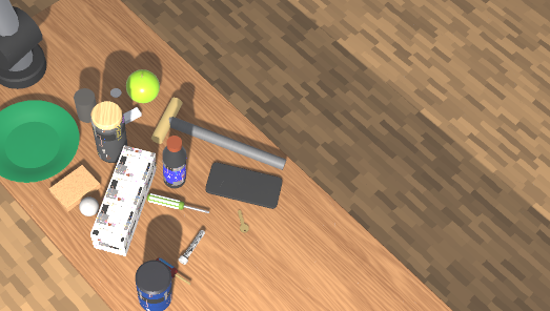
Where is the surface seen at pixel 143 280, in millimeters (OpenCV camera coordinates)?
(-236, 224, 1227)

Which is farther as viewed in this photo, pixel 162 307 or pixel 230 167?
pixel 230 167

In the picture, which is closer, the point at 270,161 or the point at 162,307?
the point at 162,307

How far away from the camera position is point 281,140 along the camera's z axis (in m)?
2.394

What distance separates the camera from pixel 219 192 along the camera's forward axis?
57.40 inches

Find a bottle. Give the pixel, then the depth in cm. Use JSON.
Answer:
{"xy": [174, 163], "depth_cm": 136.4}

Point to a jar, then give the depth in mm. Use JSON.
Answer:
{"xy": [108, 130], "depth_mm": 1355}

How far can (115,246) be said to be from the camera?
133.5 cm

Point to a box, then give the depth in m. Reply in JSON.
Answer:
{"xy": [75, 187], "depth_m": 1.409}

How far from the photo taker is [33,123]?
4.882ft

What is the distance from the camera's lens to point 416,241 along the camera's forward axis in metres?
2.271

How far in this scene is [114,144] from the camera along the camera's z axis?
1399 mm

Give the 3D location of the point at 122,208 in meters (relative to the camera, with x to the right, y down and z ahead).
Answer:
(-0.299, 0.104, 1.342)

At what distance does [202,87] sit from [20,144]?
423 millimetres

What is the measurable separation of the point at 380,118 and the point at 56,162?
4.411 ft

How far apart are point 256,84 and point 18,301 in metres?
1.093

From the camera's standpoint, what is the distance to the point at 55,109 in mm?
1495

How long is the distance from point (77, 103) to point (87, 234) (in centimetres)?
28.3

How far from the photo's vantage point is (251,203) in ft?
4.787
